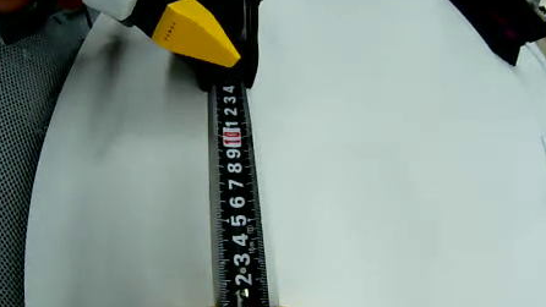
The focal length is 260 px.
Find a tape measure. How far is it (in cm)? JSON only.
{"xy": [239, 253], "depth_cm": 11.7}
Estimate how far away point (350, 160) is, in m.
0.16
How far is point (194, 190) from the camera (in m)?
0.15
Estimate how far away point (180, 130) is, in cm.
17.0
